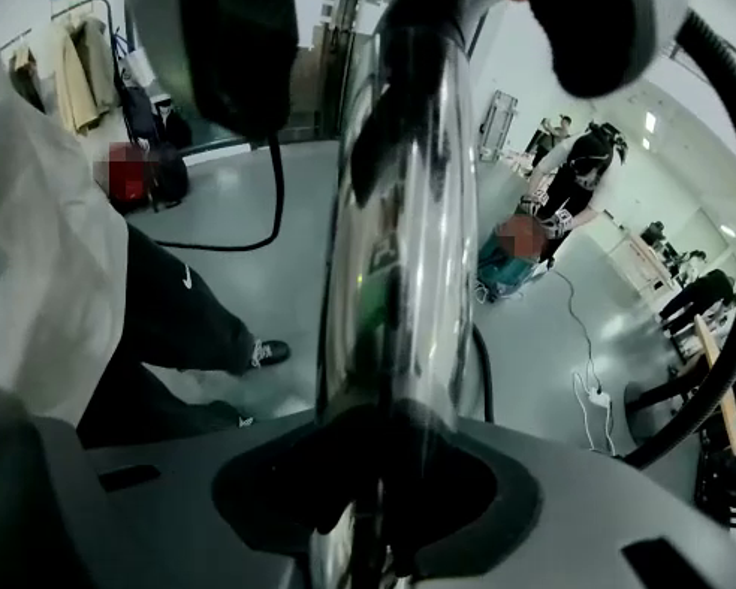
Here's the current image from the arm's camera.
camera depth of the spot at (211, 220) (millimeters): 1326
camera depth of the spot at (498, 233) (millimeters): 1152
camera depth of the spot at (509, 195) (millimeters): 2502
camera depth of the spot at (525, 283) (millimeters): 1483
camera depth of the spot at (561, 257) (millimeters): 1842
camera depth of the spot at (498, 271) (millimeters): 1218
